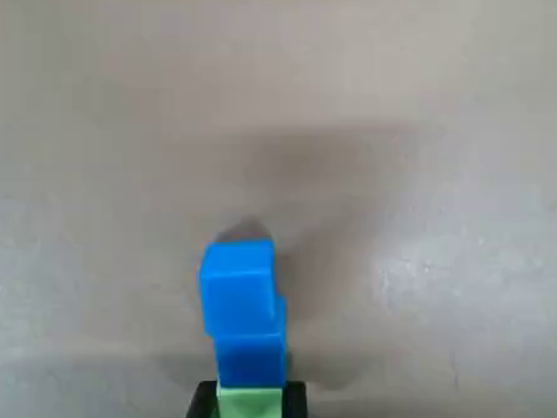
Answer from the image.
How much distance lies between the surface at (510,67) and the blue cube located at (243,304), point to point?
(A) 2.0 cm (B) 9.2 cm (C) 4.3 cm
(B)
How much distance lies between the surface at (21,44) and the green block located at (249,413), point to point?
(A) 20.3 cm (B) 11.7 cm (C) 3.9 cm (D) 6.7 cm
(B)
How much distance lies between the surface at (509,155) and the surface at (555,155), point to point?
1.3 cm
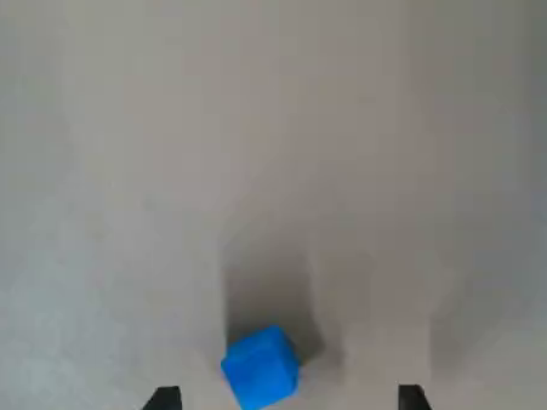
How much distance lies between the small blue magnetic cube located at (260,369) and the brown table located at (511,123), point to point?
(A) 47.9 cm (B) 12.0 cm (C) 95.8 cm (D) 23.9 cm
(B)
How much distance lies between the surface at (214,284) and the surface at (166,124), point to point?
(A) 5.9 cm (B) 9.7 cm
(A)
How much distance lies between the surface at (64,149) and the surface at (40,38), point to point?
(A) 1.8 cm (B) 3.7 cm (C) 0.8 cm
(B)
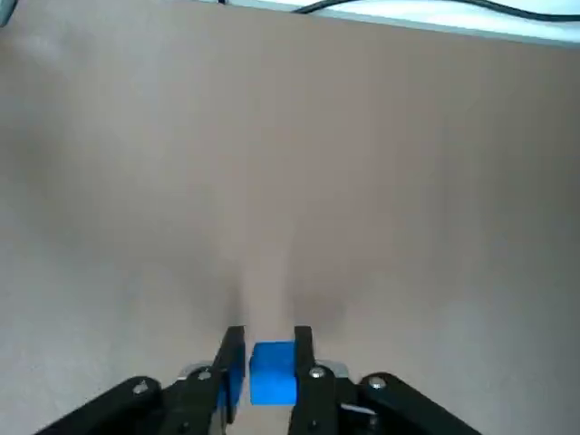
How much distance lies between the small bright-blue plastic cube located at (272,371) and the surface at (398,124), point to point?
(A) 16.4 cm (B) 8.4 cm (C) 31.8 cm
(A)
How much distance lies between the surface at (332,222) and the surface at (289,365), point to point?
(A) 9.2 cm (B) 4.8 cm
(A)
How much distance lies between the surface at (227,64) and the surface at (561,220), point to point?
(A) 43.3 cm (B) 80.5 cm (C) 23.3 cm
(C)
